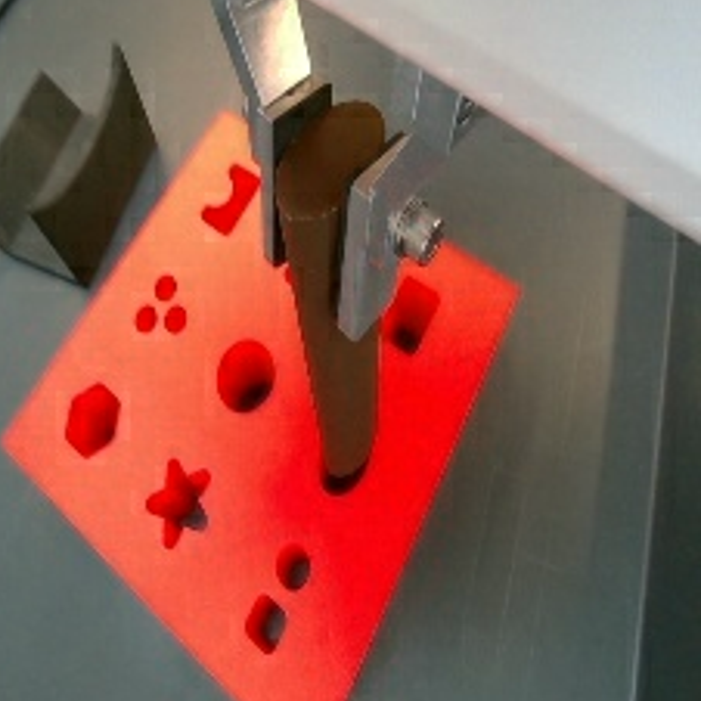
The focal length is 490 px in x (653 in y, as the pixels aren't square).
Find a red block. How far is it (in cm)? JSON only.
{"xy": [280, 587], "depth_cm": 25.0}
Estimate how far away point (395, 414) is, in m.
0.272
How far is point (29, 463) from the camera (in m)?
0.286
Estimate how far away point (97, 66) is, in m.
0.458
